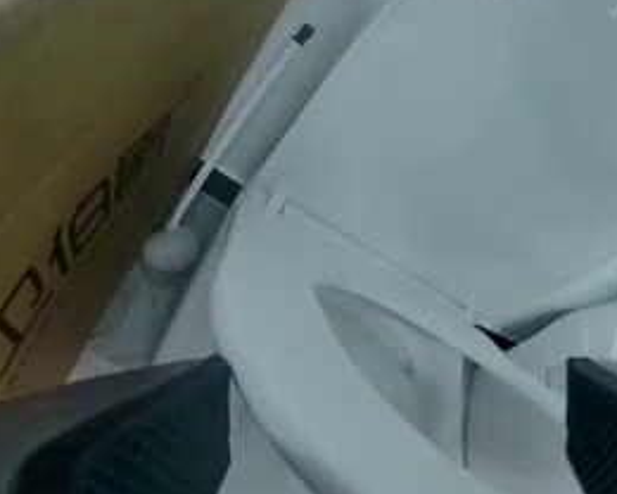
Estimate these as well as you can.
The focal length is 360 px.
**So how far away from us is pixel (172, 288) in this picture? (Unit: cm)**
approximately 71.4 cm

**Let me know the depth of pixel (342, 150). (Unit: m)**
approximately 0.302 m

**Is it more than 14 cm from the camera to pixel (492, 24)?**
yes

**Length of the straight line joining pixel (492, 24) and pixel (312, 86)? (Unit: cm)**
approximately 37.7 cm

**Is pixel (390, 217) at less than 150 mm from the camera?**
no

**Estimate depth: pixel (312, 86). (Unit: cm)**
approximately 53.4 cm

